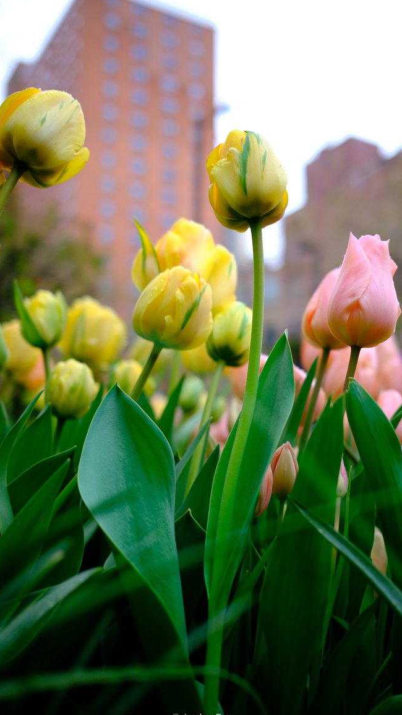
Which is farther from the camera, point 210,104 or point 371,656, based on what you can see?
point 210,104

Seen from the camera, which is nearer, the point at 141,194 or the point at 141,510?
the point at 141,510

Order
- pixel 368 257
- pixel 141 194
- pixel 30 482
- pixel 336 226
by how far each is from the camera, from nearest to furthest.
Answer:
pixel 30 482
pixel 368 257
pixel 336 226
pixel 141 194

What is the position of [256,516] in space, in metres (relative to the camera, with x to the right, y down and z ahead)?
(0.03, 0.07, 0.26)

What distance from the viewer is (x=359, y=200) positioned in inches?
391

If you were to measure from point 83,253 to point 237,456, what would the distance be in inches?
140

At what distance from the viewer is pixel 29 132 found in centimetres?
26

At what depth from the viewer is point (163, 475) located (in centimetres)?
22

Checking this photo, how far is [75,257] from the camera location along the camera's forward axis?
3.38 metres

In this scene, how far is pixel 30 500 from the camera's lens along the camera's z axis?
21 centimetres

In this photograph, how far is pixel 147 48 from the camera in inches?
823

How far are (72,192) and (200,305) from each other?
1963 cm

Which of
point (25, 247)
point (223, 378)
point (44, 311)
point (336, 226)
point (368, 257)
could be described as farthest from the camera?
point (336, 226)

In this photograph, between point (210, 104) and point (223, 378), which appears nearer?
point (223, 378)

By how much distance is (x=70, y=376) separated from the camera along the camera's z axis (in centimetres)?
40

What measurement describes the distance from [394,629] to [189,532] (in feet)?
0.28

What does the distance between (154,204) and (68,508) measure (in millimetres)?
20595

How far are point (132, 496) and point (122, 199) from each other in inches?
806

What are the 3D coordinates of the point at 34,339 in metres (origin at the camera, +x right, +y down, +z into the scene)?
(-0.15, -0.02, 0.51)

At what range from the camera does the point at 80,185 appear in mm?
19214

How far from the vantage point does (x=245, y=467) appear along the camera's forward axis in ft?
0.71

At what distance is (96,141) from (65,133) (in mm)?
21097

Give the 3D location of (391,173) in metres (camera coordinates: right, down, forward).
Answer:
(3.35, -3.24, 10.10)
